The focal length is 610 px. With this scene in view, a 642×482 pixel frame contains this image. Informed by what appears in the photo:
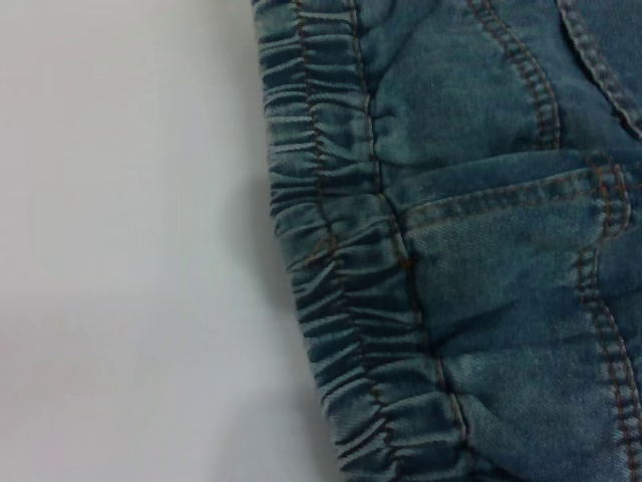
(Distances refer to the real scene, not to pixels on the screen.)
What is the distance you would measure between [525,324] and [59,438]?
163 millimetres

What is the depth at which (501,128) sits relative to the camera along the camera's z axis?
0.768 feet

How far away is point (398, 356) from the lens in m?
0.21

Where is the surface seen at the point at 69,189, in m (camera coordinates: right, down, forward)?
(-0.096, -0.021, 0.242)

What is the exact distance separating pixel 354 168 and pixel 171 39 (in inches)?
4.02

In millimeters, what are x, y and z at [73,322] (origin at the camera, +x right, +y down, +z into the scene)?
(-87, 29, 224)

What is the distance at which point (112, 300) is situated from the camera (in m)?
0.23

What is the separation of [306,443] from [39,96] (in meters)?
0.18

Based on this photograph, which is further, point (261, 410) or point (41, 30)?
point (41, 30)

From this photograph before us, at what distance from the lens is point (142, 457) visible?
0.681 ft

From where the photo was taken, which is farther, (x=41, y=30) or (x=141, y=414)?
(x=41, y=30)

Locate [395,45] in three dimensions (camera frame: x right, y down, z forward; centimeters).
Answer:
(3.5, -8.3, 25.7)

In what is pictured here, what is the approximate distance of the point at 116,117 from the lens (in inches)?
9.97

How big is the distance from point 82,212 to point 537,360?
0.17m

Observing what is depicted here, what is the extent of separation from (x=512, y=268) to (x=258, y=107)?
0.395 ft

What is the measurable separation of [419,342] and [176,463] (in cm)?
9.2

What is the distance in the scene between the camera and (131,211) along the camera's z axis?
0.24 m

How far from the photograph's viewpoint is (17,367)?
218 millimetres

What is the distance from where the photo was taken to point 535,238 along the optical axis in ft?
0.70

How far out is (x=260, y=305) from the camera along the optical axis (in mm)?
226
